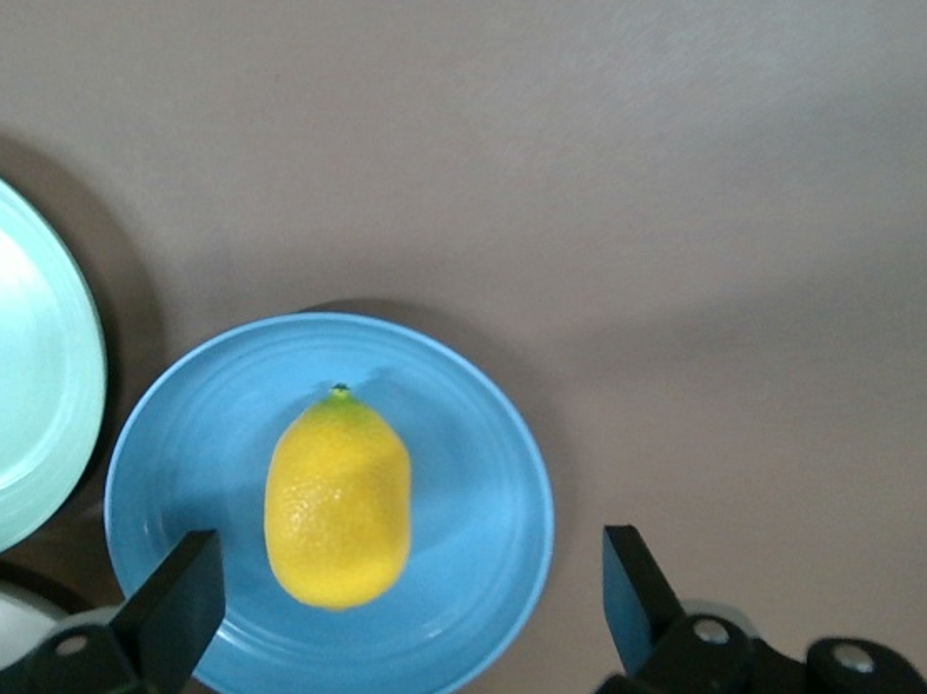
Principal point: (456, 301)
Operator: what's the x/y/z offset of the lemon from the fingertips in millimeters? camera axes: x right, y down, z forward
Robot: (-33, 7, 80)
